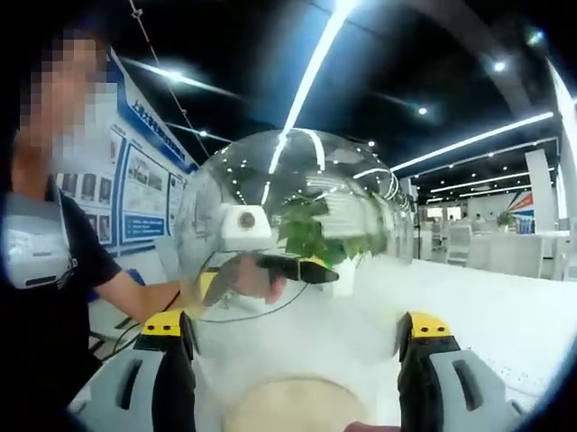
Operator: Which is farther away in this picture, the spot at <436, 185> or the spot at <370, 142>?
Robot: Of the pair the spot at <436, 185> and the spot at <370, 142>, the one farther out is the spot at <436, 185>.
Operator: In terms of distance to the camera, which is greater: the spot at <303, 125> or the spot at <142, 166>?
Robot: Of the spot at <303, 125> and the spot at <142, 166>, the one with the larger depth is the spot at <303, 125>.
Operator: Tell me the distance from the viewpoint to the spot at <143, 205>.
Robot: The spot at <143, 205> sits 1.80 m from the camera.
